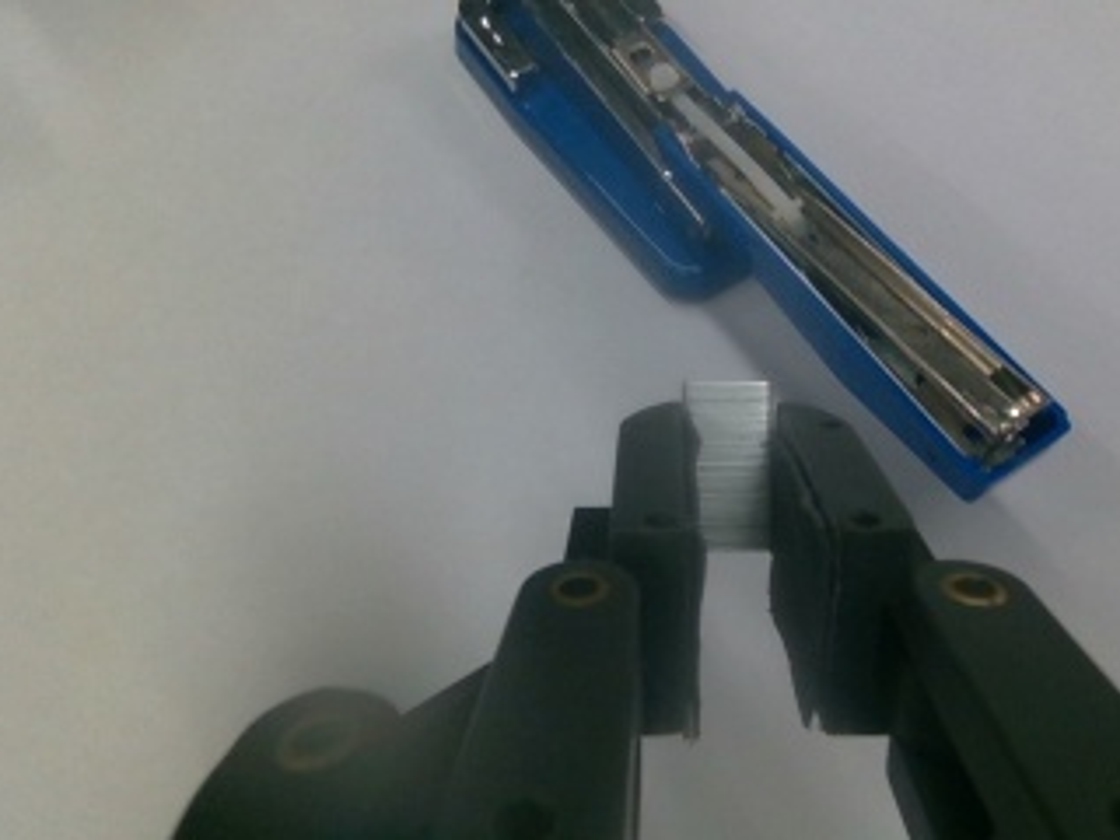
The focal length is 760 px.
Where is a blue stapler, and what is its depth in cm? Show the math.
Location: (708, 197)
Edge pixels: (681, 297), (812, 165)
Apparent size = sqrt((812 - 681)^2 + (297 - 165)^2) = 186 px
Physical size: about 4.5 cm
Distance = focal length * physical size / apparent size = 760 * 4.5 / 186 = 18.4 cm
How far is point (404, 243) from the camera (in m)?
0.21
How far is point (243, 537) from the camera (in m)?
0.18
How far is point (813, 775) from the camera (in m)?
0.15
